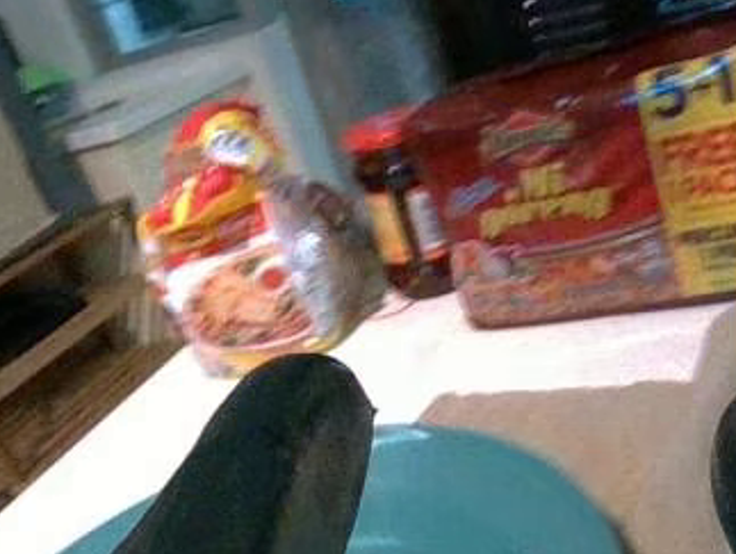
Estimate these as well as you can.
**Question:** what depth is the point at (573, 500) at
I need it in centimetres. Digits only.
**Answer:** 27.3

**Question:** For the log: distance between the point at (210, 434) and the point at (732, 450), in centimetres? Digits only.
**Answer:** 5.3

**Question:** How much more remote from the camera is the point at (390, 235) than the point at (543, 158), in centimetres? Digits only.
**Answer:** 11.6

